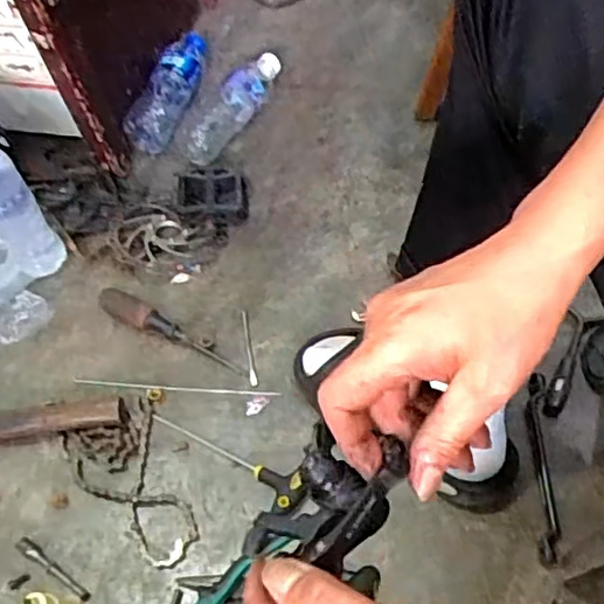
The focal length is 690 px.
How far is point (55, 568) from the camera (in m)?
0.69
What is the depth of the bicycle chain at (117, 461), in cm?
74.9
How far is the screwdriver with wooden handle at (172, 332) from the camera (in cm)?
83.3
